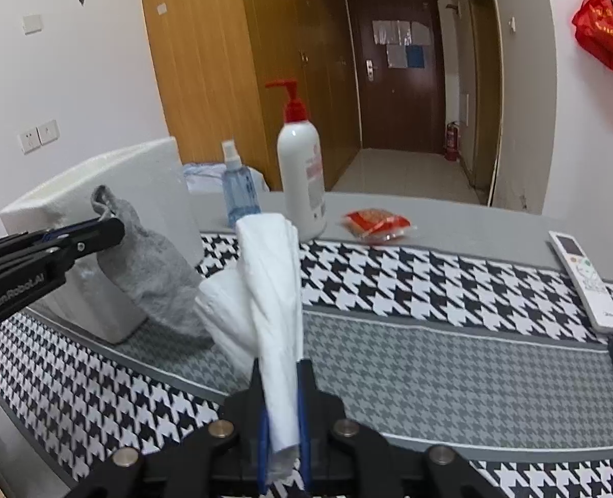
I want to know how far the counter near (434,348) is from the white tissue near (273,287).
about 0.172 m
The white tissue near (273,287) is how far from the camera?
about 0.126 m
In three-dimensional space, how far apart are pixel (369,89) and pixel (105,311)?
about 3.791 m
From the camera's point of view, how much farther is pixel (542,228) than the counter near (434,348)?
about 0.153 m
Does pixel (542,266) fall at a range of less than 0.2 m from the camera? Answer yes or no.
no
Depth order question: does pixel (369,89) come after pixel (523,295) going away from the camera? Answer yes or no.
yes
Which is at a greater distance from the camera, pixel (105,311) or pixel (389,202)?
pixel (389,202)
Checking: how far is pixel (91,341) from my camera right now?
about 0.270 m
